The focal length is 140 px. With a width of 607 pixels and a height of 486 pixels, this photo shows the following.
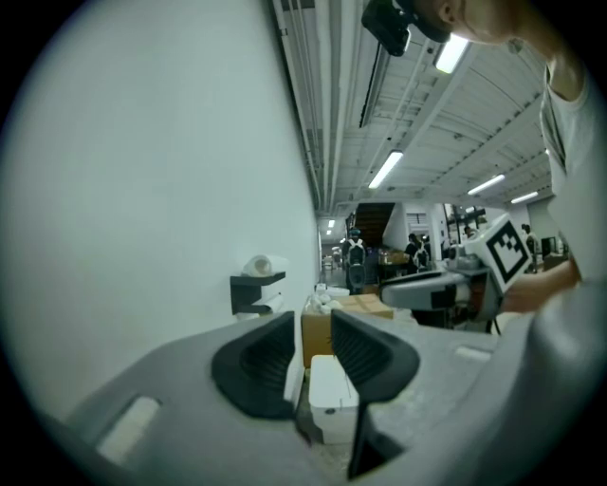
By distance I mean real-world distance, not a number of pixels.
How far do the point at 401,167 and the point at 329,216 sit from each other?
2.001m

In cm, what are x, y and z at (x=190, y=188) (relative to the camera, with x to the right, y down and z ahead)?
(-20.8, -9.6, 20.6)

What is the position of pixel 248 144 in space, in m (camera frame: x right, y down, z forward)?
(-0.198, -0.327, 0.409)

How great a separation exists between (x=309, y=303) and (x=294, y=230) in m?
0.774

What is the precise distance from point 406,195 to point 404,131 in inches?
81.77

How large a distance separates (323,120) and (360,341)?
1.743 meters

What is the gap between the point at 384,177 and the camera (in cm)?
227.4

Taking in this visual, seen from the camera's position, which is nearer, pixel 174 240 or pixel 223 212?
pixel 174 240

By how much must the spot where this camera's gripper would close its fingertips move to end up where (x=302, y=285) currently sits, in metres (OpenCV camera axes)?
(-0.054, 0.348, 1.192)

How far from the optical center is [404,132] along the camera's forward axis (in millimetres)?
1566

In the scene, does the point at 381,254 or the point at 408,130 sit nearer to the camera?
the point at 408,130

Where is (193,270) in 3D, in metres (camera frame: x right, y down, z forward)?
(-0.203, 0.050, 0.217)

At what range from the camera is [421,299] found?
123 mm

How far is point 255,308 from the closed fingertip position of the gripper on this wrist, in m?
0.278

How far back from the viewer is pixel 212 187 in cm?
26.8

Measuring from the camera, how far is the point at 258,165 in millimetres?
503

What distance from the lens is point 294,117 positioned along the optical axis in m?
1.267

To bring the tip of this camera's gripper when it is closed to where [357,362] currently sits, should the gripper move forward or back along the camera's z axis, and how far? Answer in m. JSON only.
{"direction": "back", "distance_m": 0.035}

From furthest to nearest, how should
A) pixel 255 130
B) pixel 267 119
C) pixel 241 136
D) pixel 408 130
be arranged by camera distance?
pixel 408 130 > pixel 267 119 > pixel 255 130 > pixel 241 136

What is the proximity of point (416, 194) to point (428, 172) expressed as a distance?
37.72 inches

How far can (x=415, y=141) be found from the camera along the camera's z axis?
1510 mm

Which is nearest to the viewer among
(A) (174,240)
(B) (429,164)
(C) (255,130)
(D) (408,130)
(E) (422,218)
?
(A) (174,240)

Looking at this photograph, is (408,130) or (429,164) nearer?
(408,130)

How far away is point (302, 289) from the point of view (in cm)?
128.7

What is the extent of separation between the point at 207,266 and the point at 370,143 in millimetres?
2568

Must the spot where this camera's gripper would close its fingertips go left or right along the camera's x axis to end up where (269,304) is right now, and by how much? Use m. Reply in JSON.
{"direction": "left", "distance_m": 0.101}

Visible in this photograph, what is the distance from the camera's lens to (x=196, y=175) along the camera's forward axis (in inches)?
8.56
